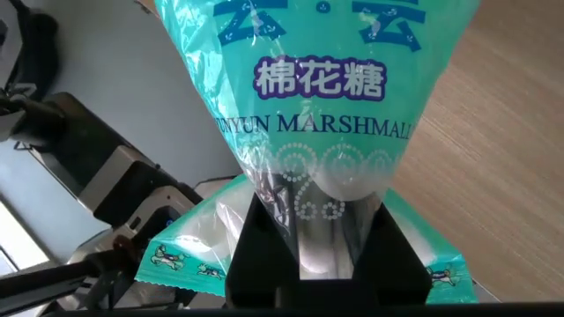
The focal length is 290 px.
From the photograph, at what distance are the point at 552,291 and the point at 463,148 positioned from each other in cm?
22.0

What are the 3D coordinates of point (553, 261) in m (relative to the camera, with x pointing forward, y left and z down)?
(0.378, -0.363, 0.134)

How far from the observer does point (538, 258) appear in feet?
1.255

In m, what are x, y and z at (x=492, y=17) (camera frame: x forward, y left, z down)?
(0.396, -0.296, -0.201)

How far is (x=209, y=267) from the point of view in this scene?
10.9 centimetres

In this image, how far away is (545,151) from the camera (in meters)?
0.378

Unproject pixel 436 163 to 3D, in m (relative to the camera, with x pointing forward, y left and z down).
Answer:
(0.414, -0.226, 0.005)

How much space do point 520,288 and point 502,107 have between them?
25.0 cm

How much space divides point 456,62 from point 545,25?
0.373 ft

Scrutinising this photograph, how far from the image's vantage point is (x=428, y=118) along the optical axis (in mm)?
416

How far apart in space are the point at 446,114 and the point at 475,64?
0.258ft

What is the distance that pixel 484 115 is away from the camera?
0.397 m

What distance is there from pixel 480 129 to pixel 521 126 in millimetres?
49

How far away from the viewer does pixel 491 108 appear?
395 millimetres

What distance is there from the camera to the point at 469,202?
0.403 metres

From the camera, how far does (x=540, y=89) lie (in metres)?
0.379

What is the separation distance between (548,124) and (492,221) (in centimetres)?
14.8

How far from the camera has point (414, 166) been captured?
1.384 ft
